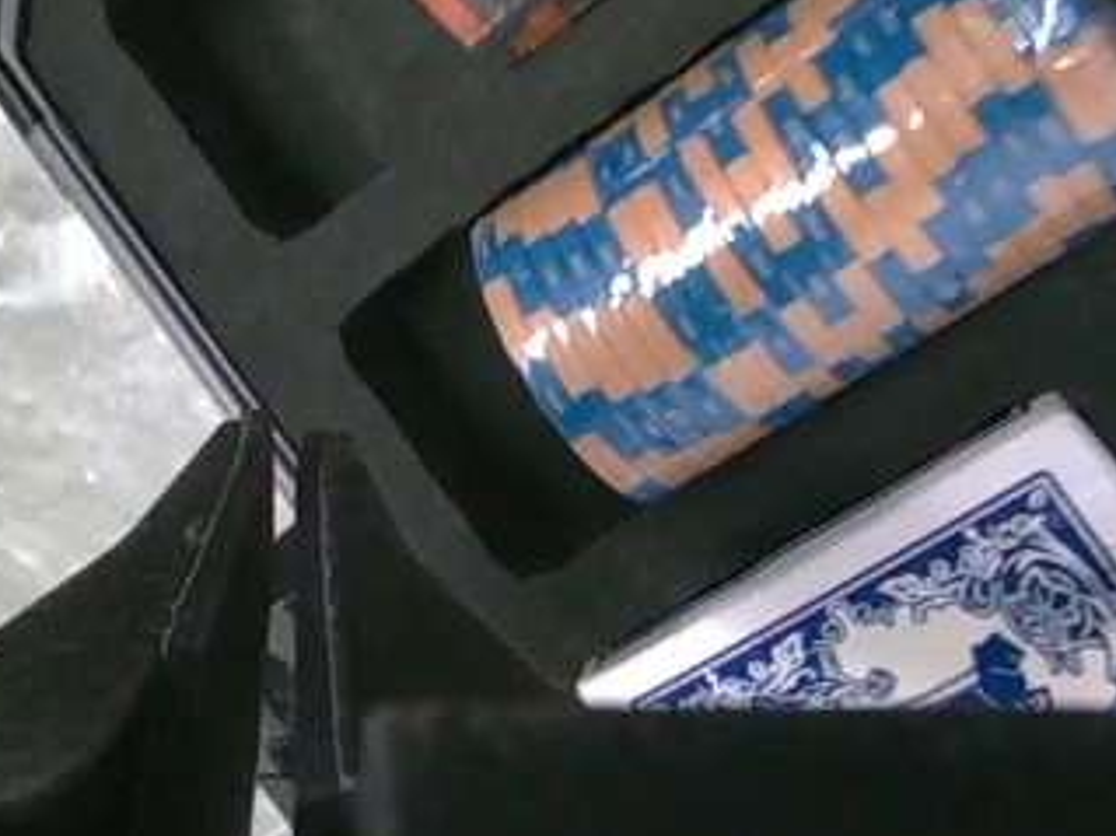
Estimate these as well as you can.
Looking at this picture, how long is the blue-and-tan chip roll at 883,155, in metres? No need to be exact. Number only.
0.07
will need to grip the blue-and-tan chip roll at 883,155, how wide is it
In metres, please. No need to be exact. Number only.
0.04
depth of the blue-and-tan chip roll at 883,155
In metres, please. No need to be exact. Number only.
0.15
